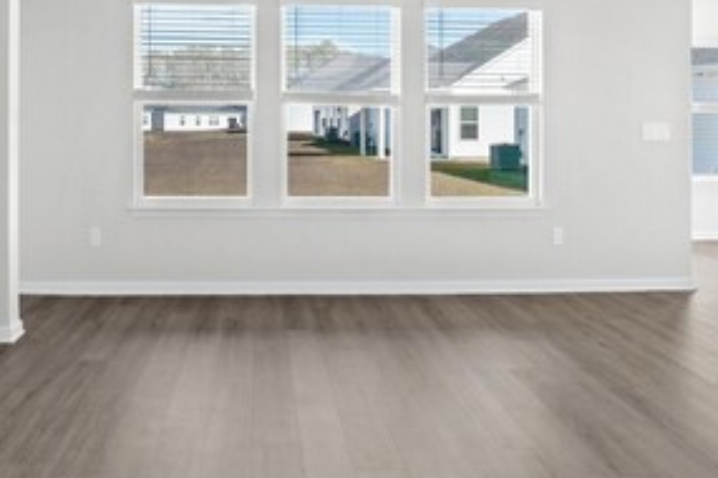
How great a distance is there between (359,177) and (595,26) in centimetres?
207

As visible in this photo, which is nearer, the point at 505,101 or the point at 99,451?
the point at 99,451

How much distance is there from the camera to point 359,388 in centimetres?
385

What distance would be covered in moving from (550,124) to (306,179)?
182 centimetres

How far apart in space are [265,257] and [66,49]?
202 centimetres

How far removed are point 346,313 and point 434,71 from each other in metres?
1.87

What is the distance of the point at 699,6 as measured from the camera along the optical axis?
27.1 feet

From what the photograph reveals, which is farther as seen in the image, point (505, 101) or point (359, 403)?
point (505, 101)

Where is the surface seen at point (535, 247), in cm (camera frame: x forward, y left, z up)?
(592, -128, -4)

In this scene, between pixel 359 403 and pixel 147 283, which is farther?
pixel 147 283

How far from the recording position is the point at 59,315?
5.16 meters

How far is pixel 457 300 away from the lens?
572 centimetres

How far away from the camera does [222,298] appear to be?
5.69 meters

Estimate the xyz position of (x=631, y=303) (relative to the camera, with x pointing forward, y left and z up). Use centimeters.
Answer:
(562, -186, -41)

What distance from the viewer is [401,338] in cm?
472

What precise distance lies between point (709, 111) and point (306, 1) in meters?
5.06

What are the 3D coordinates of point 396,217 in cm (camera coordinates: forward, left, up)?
(581, -27, 17)

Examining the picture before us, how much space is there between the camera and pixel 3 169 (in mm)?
4447

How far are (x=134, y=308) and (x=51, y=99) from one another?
5.14 feet

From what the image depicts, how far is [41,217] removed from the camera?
18.4 ft

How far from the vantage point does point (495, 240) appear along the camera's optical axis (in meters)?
5.88
